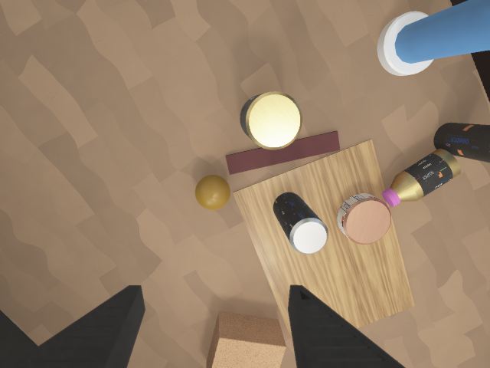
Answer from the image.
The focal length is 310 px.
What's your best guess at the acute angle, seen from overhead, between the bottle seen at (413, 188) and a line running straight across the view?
33°

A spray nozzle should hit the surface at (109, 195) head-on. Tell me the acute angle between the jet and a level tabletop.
90°

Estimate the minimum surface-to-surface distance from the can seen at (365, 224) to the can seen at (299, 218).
0.064 m

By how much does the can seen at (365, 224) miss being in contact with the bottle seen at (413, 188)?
0.006 m

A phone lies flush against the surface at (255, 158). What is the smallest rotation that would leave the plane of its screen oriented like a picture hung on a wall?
90°

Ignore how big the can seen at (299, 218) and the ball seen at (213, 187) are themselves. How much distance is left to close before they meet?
0.079 m

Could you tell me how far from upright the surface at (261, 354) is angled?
90°

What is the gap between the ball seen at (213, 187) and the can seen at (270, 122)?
0.076 m

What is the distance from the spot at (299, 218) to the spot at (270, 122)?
0.132 m

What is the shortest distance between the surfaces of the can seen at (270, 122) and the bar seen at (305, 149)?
0.009 m

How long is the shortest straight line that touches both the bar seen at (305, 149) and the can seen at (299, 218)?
0.051 m

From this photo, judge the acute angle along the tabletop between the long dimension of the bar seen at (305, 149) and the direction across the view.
12°

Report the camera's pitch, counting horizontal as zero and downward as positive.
75°

